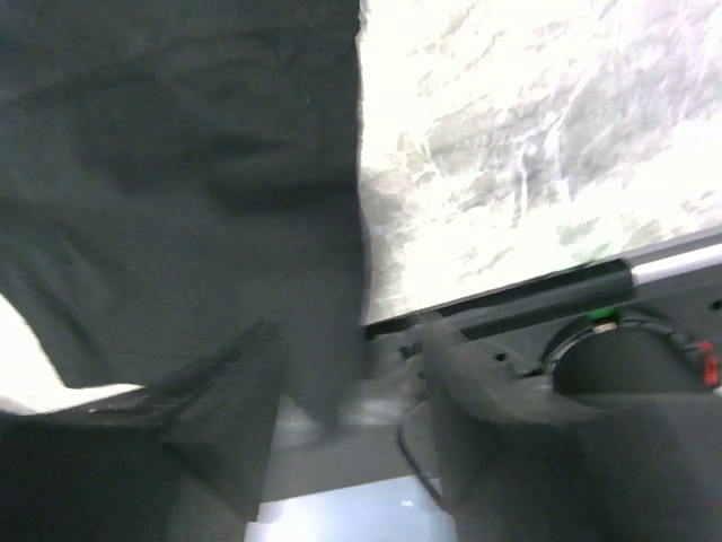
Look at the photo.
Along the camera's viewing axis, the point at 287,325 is 0.234 m out.
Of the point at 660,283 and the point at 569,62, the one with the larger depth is the point at 660,283.
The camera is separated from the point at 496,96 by 0.170 m.
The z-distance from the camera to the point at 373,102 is 0.174 m.
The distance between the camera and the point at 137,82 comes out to 0.174 m.
